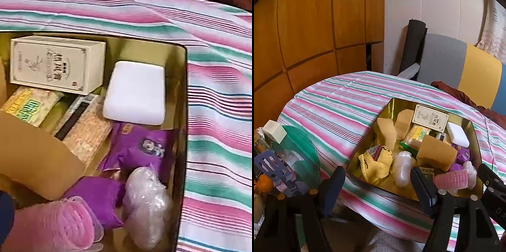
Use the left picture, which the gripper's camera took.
The width of the cream printed box at (55, 65) is 5 centimeters.
From the pink ribbed roll at (53, 229) to the white block at (135, 93) it is 16 centimeters.
In this image, the depth of the white block at (135, 93) is roughly 28 centimeters.
From the lens, the cream printed box at (55, 65) is about 29 centimeters away.
Seen from the camera, the pink ribbed roll at (53, 229) lies at a depth of 16 centimeters.
